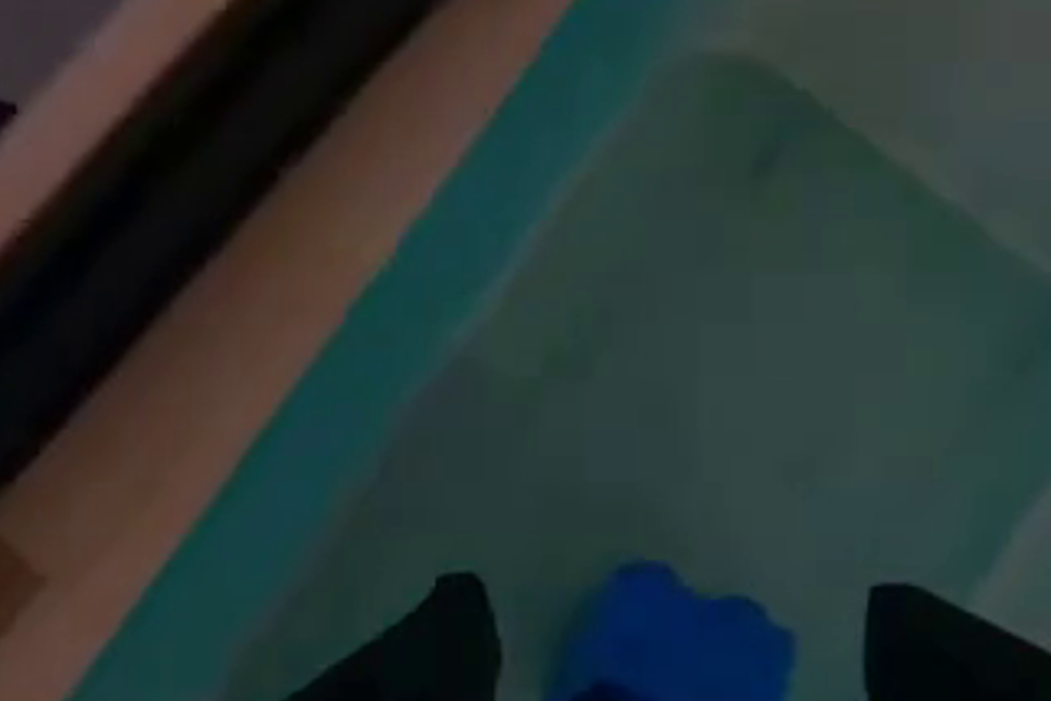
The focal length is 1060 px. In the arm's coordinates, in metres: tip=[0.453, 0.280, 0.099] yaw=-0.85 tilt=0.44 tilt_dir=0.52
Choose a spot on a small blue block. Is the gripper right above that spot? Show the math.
Small blue block: at (669, 689)
Going straight down, the gripper lands at: (638, 606)
Error right in the picture ~ 0.004 m
Error up in the picture ~ -0.012 m
Picture right, in the arm's axes = (cos(yaw), sin(yaw)) = (cos(-0.85), sin(-0.85)) = (0.660, -0.751)
Picture up, in the arm's axes = (-sin(yaw), cos(yaw)) = (0.751, 0.660)
Move = error right * picture right + error up * picture up = 0.004 * (0.660, -0.751) + (-0.012) * (0.751, 0.660) = (-0.006, -0.011) m
New position = tip + move = (0.453, 0.280) + (-0.006, -0.011) = (0.447, 0.269) m
Length of the move = sqrt((-0.006)**2 + (-0.011)**2) = 0.013 m
Lined up (within 0.02 m)? 0.013 < 0.02, so yes
